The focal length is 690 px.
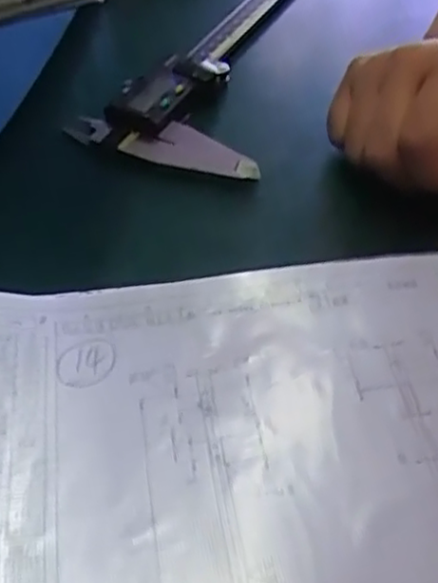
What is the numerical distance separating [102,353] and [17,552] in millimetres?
65

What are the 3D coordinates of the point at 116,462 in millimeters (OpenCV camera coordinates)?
(-29, 48, 196)

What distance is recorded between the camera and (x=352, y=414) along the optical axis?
0.678ft

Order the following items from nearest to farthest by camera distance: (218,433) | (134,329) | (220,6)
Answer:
1. (218,433)
2. (134,329)
3. (220,6)

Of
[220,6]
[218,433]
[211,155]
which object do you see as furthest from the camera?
[220,6]

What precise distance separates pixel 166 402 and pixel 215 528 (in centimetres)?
4.2

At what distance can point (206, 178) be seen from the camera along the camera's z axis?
0.31 meters

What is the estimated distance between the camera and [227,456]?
0.651 feet

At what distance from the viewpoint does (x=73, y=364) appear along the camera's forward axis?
0.22 metres

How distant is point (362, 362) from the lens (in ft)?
0.71

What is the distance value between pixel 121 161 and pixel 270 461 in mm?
172

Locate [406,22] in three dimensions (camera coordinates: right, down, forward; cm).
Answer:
(17.9, -25.8, 65.1)

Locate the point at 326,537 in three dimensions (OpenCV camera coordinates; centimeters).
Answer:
(2.9, 6.6, 18.2)

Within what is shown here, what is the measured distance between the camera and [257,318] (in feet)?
0.75

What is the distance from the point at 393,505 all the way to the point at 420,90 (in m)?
0.17

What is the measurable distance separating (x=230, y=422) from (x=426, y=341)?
70 mm

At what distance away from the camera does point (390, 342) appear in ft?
0.73

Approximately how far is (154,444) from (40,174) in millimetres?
172

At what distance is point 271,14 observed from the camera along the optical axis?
41.0 centimetres

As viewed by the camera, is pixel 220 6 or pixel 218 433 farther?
pixel 220 6

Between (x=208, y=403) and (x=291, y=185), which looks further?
(x=291, y=185)

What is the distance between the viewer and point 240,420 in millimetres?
206

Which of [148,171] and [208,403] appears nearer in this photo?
[208,403]
